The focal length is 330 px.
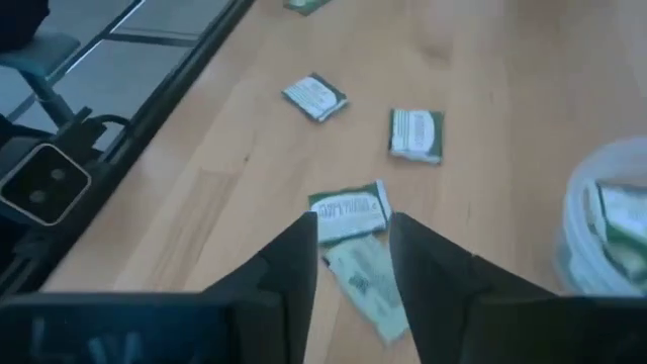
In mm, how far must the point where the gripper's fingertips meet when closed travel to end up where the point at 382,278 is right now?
89

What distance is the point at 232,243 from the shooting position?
209 millimetres

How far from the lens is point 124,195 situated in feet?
0.786

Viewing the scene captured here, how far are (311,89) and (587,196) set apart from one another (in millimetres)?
208

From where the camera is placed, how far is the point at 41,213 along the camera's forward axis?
20.3 centimetres

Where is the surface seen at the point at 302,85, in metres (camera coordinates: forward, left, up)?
(0.290, 0.018, 0.085)

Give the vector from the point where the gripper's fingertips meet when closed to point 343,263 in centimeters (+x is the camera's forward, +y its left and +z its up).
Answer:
(8.5, -0.1, -3.0)

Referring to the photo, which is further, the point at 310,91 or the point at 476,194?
the point at 310,91

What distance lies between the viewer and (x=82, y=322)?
33 mm

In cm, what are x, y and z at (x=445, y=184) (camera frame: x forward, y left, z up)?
(22.1, -8.2, -0.2)

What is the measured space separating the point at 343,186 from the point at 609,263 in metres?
0.143

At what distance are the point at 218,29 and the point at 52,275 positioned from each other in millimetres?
274

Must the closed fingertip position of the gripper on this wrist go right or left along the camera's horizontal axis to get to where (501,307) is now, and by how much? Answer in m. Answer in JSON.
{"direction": "right", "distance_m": 0.019}

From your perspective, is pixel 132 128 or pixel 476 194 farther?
pixel 132 128

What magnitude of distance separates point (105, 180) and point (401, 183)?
0.701ft

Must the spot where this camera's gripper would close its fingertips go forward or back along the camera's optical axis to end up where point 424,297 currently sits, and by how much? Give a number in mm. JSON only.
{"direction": "back", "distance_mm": 29}

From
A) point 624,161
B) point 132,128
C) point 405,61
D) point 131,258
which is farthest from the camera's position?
point 405,61

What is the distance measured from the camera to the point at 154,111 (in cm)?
28.5

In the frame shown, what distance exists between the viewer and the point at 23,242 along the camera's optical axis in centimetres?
20.9

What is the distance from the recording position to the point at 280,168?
24.1 centimetres

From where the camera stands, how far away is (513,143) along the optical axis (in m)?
0.237

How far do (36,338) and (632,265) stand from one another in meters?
0.200

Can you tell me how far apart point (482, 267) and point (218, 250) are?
0.172 m

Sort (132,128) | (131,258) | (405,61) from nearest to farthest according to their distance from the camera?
(131,258), (132,128), (405,61)

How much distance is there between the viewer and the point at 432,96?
0.893 ft

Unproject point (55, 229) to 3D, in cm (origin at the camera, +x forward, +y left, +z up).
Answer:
(21.2, 17.5, -3.1)

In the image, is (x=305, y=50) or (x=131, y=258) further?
(x=305, y=50)
